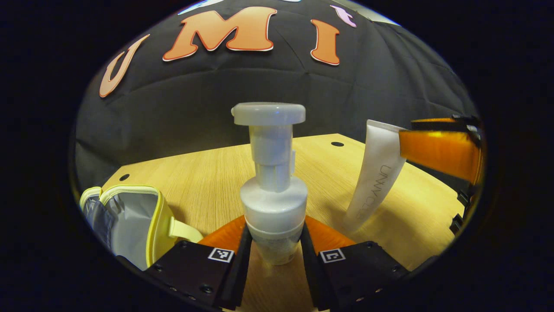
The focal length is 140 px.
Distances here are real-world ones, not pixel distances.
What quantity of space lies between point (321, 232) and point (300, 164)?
290 mm

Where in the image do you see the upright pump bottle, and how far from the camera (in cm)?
[272, 203], 8.1 cm

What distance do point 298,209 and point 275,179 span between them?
2.8 centimetres

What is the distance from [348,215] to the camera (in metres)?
0.17

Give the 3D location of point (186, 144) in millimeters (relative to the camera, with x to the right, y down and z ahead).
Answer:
(-357, -64, 468)

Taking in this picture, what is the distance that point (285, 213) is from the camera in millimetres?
79

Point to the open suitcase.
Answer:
[130, 221]

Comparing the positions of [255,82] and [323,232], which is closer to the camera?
[323,232]

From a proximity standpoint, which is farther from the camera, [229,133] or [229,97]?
[229,133]

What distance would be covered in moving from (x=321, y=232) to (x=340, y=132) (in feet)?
2.45

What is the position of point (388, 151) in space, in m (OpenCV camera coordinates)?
(0.112, -0.009, 0.105)

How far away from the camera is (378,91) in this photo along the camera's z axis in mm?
619

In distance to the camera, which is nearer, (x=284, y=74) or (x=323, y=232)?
(x=323, y=232)

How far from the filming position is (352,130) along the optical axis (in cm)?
74.9

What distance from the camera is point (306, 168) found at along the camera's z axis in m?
0.35

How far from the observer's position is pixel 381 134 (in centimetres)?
10.9

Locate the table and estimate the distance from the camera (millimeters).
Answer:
(207, 173), 351 millimeters

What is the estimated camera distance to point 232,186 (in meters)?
0.29

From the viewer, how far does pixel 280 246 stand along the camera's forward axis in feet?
0.32

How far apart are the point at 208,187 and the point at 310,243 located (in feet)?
0.90
